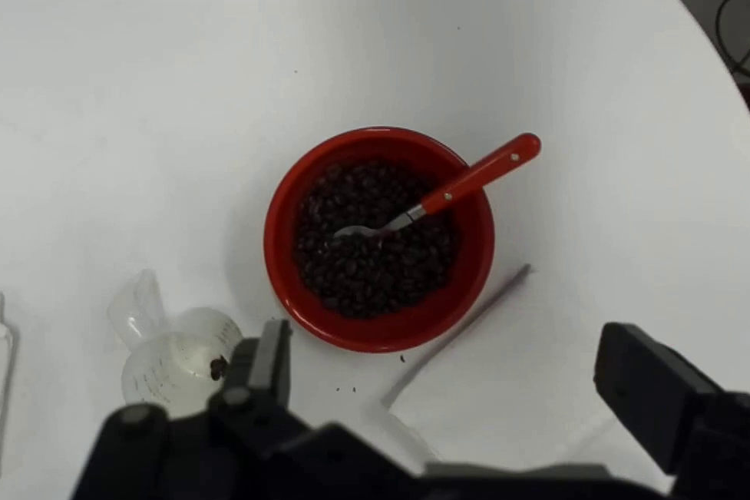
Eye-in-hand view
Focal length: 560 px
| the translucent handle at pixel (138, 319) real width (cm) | 5.0 |
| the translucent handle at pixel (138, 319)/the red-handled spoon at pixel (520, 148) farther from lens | translucent handle |
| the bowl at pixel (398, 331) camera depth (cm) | 42.6 |
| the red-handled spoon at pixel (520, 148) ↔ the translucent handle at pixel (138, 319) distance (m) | 0.329 |
